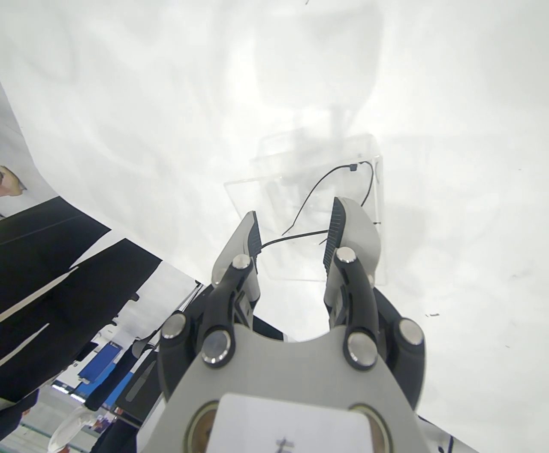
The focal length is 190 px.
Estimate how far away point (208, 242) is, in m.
0.23
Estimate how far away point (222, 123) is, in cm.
14.5
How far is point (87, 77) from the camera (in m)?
0.15
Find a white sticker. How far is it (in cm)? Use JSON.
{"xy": [248, 424], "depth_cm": 4.5}
